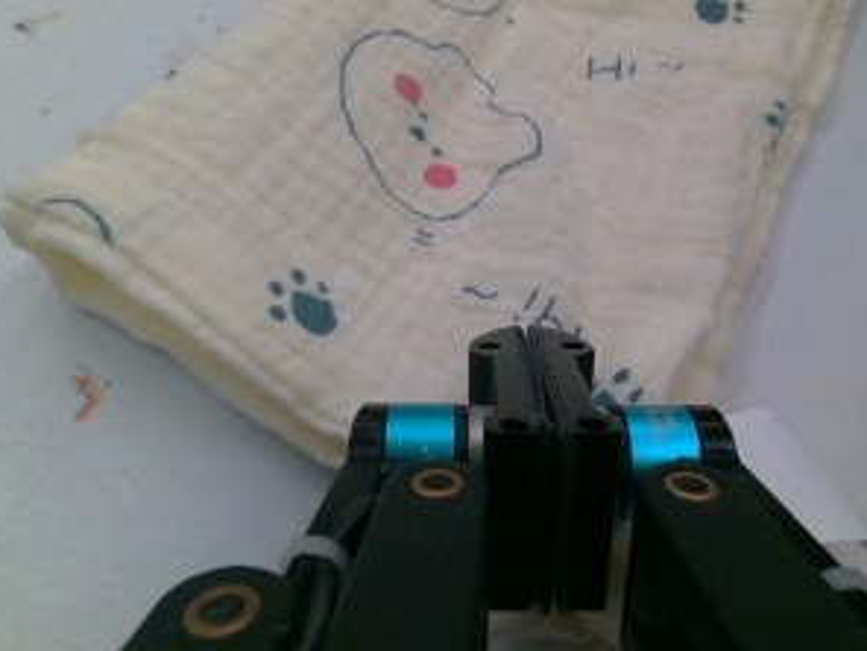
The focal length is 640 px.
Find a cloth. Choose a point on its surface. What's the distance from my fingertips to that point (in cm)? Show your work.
Where the fingertips would meet: pixel (520, 387), depth ~ 11.2 cm
Cloth: pixel (414, 174), depth ~ 15.6 cm
Forward = object depth - fingertip depth = 15.6 - 11.2 = 4.4 cm
Right of the fingertips ~ -2.2 cm
Down from the fingertips ~ -5.0 cm
Distance = sqrt(forward**2 + right**2 + down**2) = sqrt(4.4**2 + (-2.2)**2 + (-5.0)**2) = 7.0 cm
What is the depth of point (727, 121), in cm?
17.7
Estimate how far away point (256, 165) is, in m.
0.138
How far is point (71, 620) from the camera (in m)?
0.100
